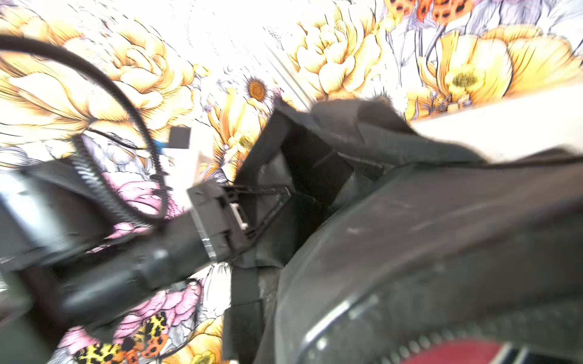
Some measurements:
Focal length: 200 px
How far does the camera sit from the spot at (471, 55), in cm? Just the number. 37.4
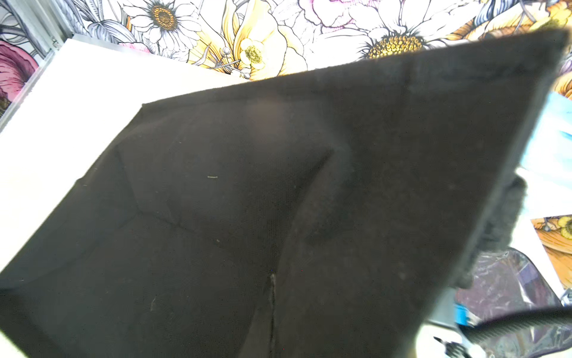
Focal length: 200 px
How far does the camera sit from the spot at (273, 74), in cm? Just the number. 45.9
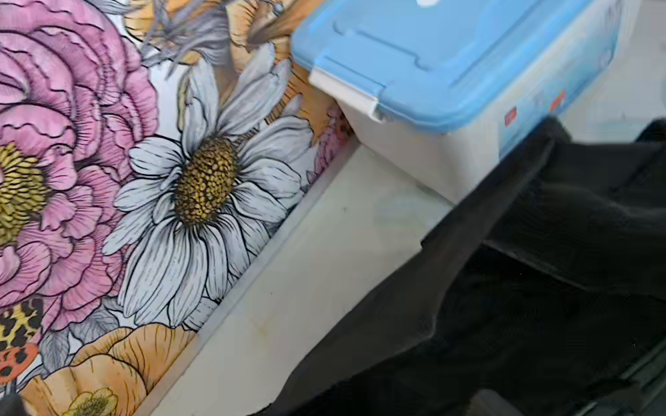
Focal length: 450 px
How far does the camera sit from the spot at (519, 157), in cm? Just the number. 21.6
